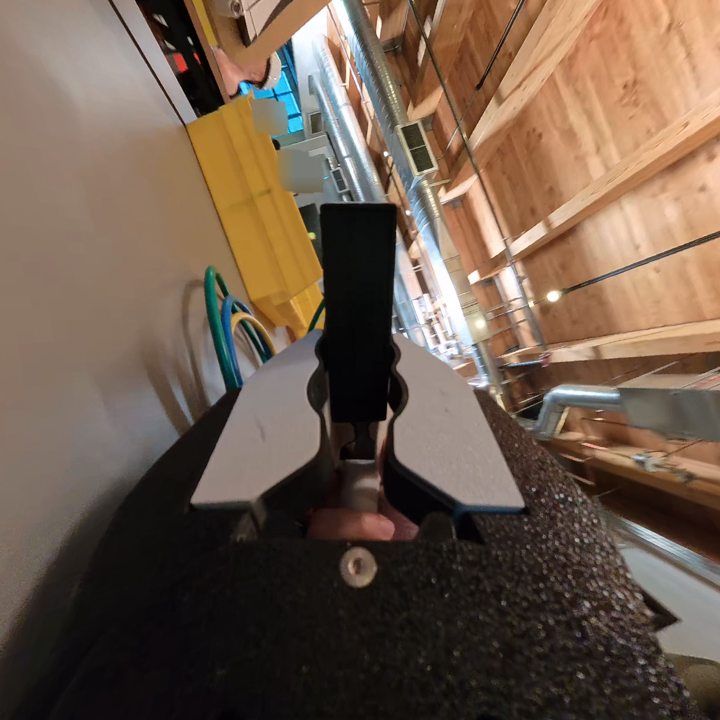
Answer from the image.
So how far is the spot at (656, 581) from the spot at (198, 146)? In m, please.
4.00 meters
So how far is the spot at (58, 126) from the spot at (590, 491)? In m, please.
4.53 meters
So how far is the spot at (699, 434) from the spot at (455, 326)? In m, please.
2.67 meters
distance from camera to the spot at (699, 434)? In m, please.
1.76 meters
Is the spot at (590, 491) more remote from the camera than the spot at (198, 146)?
Yes
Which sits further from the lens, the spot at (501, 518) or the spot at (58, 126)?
The spot at (58, 126)
